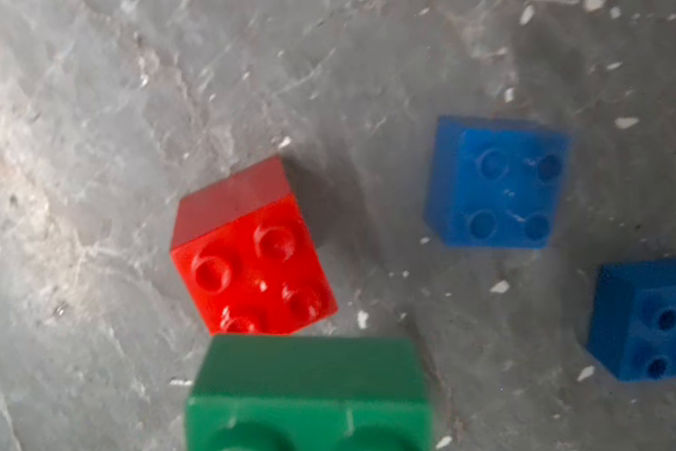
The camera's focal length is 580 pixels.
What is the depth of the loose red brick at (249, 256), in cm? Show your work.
Physical size ≈ 3.1 cm
Edges: (184, 282), (309, 234)
Size in the image = √((309 − 184)² + (282 − 234)²) = 134 px
Distance = focal length × physical size ÷ size in the image = 580 × 3.1 ÷ 134 = 13.4 cm
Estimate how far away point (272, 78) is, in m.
0.162
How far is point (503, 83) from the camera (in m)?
0.171
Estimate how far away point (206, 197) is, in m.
0.161
